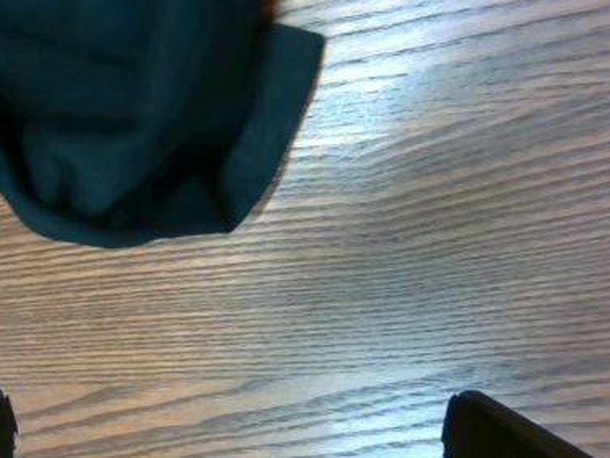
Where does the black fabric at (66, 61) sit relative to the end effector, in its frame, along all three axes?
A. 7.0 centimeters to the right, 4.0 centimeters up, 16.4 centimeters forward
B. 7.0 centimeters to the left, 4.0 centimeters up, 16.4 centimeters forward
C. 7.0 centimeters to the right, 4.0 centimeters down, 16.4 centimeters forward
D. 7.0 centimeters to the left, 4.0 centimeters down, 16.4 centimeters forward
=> B.
